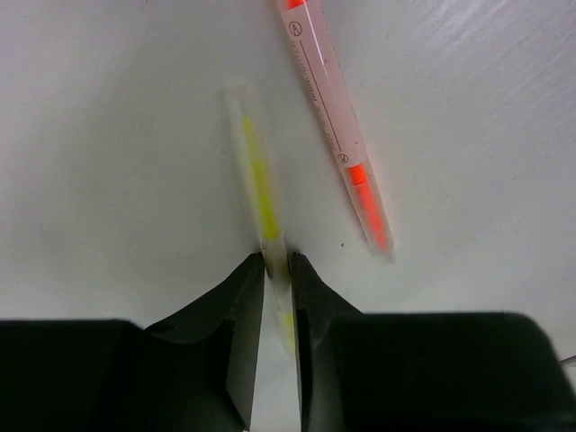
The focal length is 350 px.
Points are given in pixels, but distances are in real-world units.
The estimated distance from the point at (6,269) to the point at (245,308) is 12.0 cm.
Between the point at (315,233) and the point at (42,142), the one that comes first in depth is the point at (42,142).
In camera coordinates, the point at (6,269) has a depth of 14.6 cm.
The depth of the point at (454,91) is 10.6 cm.
